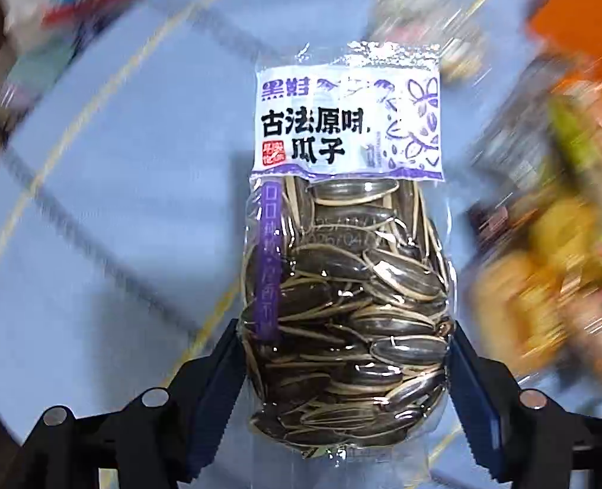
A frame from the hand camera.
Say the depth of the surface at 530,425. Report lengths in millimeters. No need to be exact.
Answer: Roughly 62 millimetres.
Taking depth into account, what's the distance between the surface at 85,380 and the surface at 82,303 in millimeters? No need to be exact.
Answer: Around 54 millimetres.
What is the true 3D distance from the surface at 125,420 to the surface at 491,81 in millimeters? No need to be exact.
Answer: Just about 307 millimetres.
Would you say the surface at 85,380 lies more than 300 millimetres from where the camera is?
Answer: No.
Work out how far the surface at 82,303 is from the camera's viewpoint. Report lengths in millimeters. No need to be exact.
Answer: 217 millimetres.
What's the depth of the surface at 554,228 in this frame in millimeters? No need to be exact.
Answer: The surface at 554,228 sits about 186 millimetres away.
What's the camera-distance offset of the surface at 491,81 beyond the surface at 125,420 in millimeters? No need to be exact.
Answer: About 170 millimetres further away.
